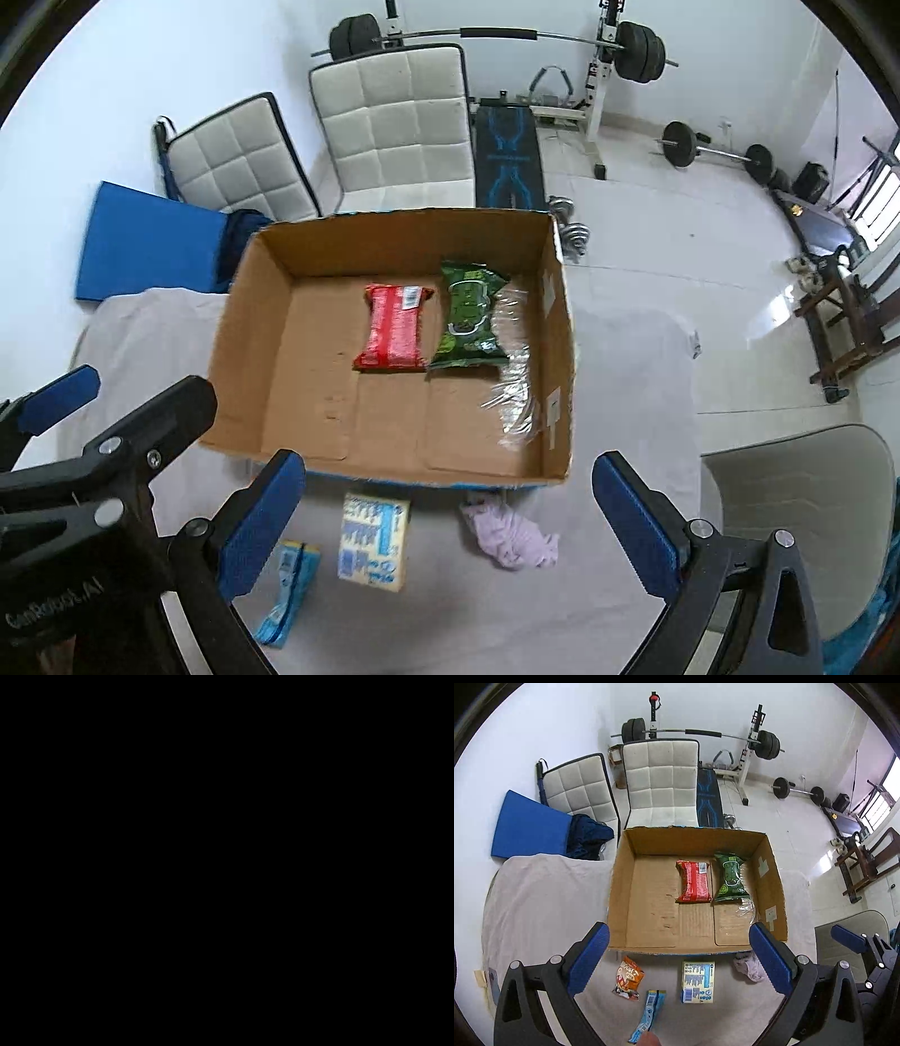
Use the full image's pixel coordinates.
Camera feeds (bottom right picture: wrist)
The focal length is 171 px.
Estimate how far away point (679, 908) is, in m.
0.405
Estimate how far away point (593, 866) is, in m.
0.443
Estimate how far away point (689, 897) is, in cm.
39.4
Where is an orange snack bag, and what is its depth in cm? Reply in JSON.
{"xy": [629, 978], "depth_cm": 30.4}
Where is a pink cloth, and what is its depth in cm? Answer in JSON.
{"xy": [749, 966], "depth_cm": 31.0}
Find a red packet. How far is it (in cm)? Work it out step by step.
Pixel: (694, 881)
Edge pixels: (694, 862), (694, 903)
Span in the image = 903 - 862 = 41 px
Real span ≈ 10.2 cm
Depth = focal length × real span / span in the image = 171 × 10.2 / 41 = 42.5 cm
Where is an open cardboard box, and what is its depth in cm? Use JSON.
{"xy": [621, 889], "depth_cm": 35.9}
